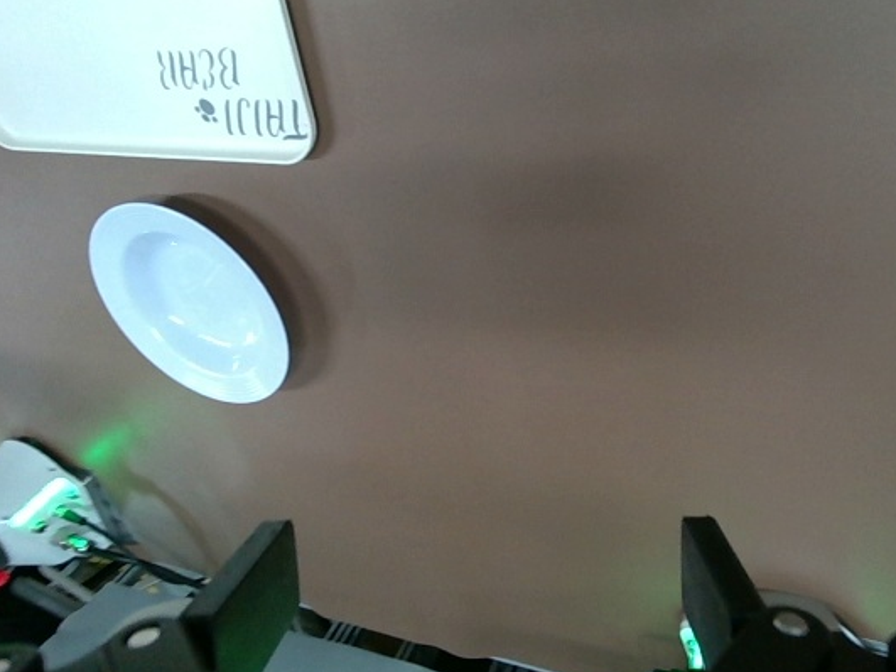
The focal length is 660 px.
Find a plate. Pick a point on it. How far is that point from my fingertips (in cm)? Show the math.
Where the fingertips would meet: pixel (491, 527), depth ≈ 16.4 cm
Plate: pixel (179, 291), depth ≈ 63.1 cm
Forward = object depth − fingertip depth = 63.1 − 16.4 = 46.7 cm
Right of the fingertips ≈ -33.4 cm
Down from the fingertips ≈ -5.8 cm
Total distance = √(forward² + right² + down²) = √(46.7² + (-33.4)² + (-5.8)²) = 57.7 cm
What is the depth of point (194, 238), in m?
0.559
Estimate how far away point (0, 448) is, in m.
0.943
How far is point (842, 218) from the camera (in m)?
0.391
